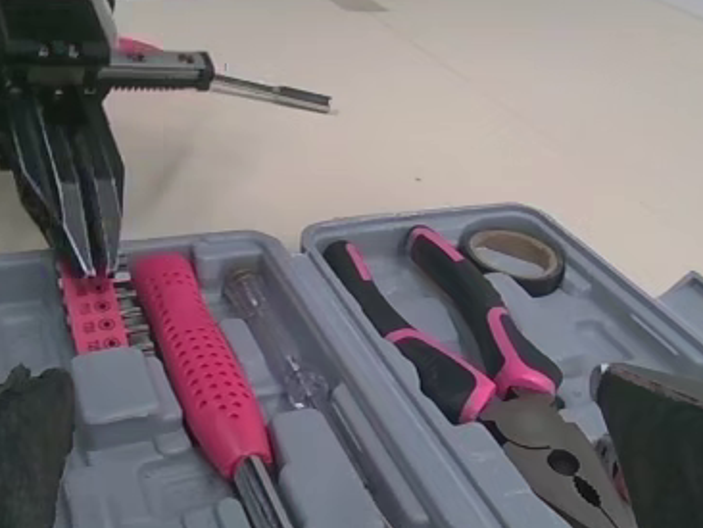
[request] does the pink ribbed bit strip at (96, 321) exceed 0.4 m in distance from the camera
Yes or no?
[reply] no
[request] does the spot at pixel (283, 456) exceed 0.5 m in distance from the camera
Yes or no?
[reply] no
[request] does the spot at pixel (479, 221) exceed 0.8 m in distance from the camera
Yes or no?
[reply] no
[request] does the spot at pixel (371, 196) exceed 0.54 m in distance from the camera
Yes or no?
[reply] no
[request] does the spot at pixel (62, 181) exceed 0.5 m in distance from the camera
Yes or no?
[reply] no
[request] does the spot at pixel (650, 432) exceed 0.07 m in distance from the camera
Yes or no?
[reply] yes
